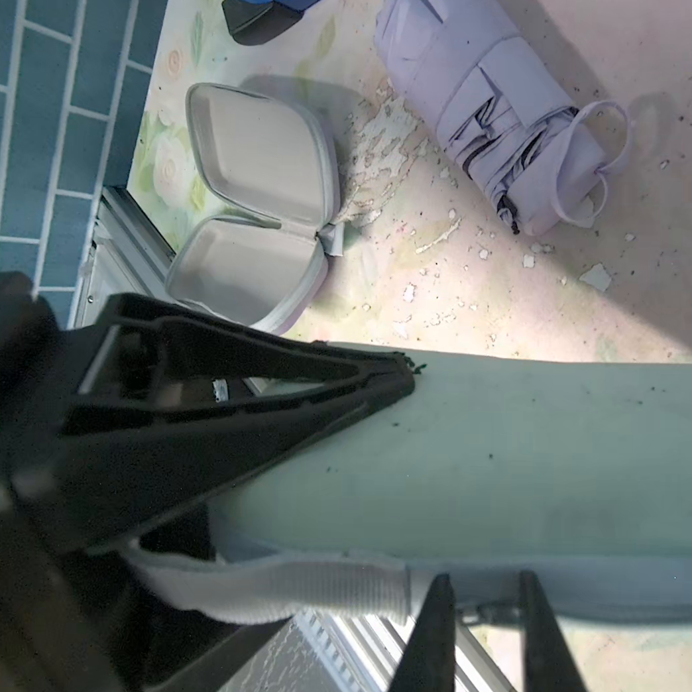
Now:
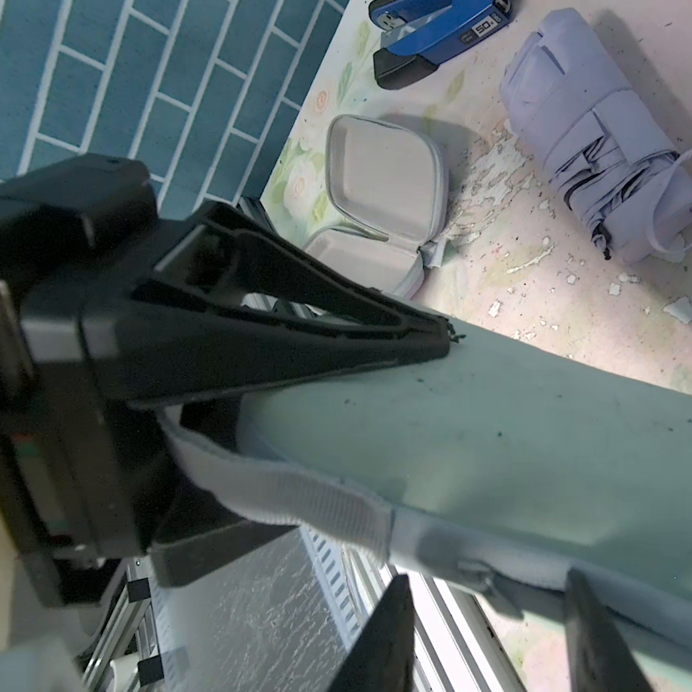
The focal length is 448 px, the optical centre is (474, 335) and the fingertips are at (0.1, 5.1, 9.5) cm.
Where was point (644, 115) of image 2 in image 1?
[536, 65]
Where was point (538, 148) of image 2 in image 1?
[426, 112]
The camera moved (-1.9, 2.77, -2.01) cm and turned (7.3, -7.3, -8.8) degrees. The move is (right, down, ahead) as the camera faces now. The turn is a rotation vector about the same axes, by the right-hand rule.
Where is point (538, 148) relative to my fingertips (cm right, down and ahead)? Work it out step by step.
Same point in image 1: (426, 112)
Lens distortion: small
With the camera's turn undone = (426, 112) rotated by (-7.3, 7.3, 8.8) degrees = (513, 179)
Parallax in y = 179 - 148 = 31 px
Pixels from centre = 179 - 335 = -156 px
Depth = (focal length · move down - pixels from centre · move ahead) / parallax = (448 · 2.77 - (-156) · (-2.01)) / 31 = (1240.96 - 313.56) / 31 = 927.4 / 31 = 29.9 cm
Right of the camera ≈ 4.3 cm
Down from the camera ≈ -11.7 cm
Offset = (right, down, depth) - fingertips = (4.3, -11.7, 29.9) - (0.1, 5.1, 9.5) = (4.2, -16.8, 20.4) cm
Between the fingers? no
